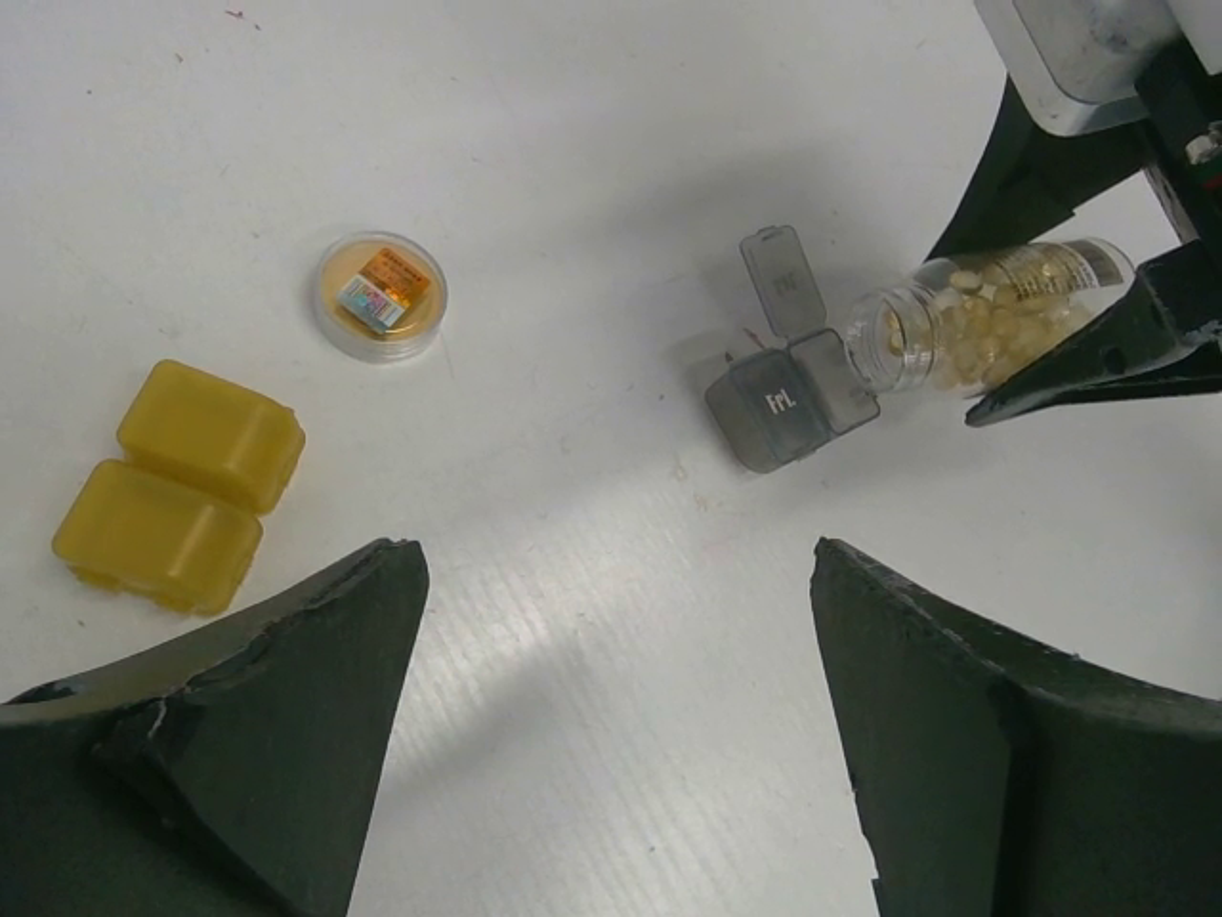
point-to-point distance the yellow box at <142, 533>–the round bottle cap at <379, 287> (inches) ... 3.8
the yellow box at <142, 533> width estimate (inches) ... 1.1
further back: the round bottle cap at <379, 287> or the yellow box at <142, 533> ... round bottle cap
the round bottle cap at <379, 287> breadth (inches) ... 1.5
